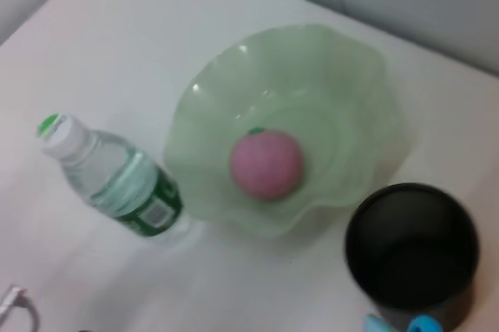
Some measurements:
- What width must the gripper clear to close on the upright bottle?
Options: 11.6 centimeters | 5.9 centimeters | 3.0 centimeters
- 5.9 centimeters
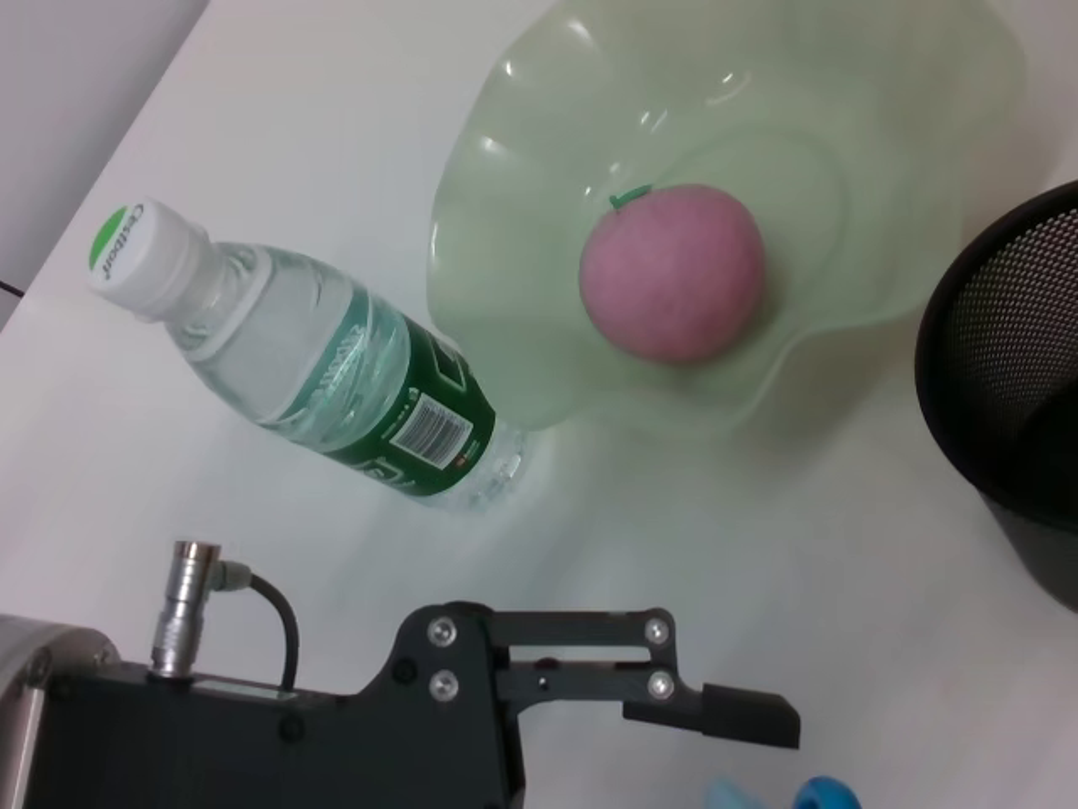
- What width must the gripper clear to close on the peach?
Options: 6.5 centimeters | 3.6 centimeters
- 6.5 centimeters
